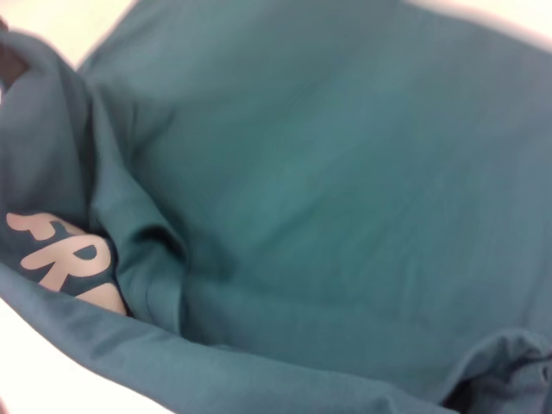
The spot at pixel (x=523, y=53) sits three hundred seventy-six millimetres from the camera.
From the look of it, the spot at pixel (x=317, y=114) is four hundred five millimetres from the camera.
The spot at pixel (x=319, y=85) appears at a camera distance of four hundred fifteen millimetres.
From the look of it, the spot at pixel (x=537, y=142) is three hundred forty-five millimetres from the camera.
The estimated depth of the spot at pixel (x=486, y=144) from the camera is three hundred fifty-six millimetres.
The depth of the spot at pixel (x=485, y=256) is three hundred twenty-six millimetres.
